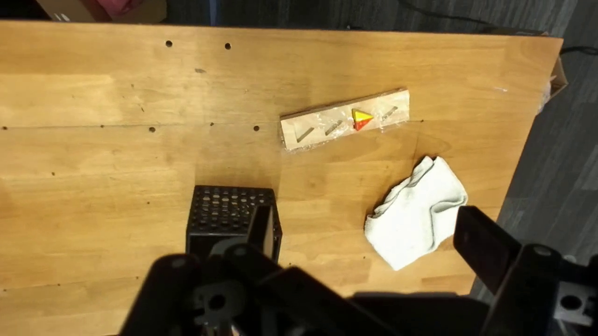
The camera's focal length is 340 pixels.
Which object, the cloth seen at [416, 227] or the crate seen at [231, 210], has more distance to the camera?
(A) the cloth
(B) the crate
(A) the cloth

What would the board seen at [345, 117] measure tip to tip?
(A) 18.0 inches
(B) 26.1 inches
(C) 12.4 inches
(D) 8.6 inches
(D) 8.6 inches

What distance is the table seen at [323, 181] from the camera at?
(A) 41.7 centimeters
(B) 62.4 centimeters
(B) 62.4 centimeters

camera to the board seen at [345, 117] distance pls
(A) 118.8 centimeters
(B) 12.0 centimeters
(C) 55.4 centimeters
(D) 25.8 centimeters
(C) 55.4 centimeters

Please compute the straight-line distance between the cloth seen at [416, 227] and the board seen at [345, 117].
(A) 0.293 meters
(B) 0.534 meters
(A) 0.293 meters

